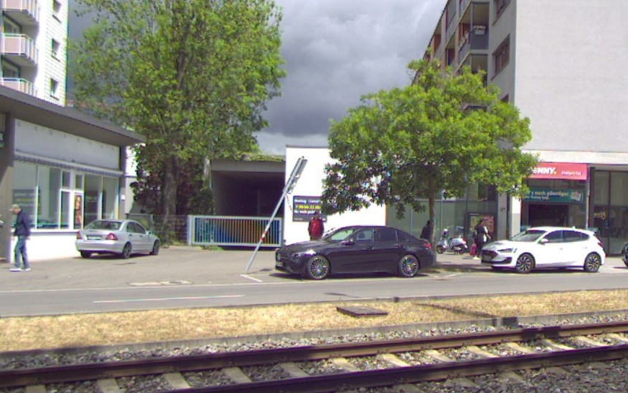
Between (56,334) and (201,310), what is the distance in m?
2.25

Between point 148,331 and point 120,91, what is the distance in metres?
28.3

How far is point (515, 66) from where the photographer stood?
106 ft

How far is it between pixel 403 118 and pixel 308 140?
14.5 meters

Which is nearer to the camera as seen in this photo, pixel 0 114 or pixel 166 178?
pixel 0 114

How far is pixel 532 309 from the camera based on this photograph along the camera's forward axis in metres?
10.8

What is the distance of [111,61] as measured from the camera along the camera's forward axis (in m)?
33.2

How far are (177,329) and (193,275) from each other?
30.5ft

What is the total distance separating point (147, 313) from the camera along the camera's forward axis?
9626 millimetres

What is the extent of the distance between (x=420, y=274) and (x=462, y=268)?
2.71 meters

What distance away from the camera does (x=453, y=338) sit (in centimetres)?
925

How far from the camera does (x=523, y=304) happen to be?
443 inches

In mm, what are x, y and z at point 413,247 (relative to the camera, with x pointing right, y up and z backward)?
(2927, -1440, -20690)

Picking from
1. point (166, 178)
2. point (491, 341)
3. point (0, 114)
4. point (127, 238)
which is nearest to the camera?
point (491, 341)

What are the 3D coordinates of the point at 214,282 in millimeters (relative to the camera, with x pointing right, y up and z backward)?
(-2198, -1846, -16064)

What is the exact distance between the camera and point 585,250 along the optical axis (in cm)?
2339

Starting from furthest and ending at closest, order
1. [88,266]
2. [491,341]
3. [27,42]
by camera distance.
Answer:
[27,42] > [88,266] > [491,341]

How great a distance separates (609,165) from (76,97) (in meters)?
27.7

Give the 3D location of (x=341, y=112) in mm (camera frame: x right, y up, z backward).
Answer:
(879, 2514, -22212)

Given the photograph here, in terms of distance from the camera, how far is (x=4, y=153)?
2236cm

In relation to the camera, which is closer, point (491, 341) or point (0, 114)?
point (491, 341)

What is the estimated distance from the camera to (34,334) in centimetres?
812

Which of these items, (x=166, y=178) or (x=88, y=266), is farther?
(x=166, y=178)
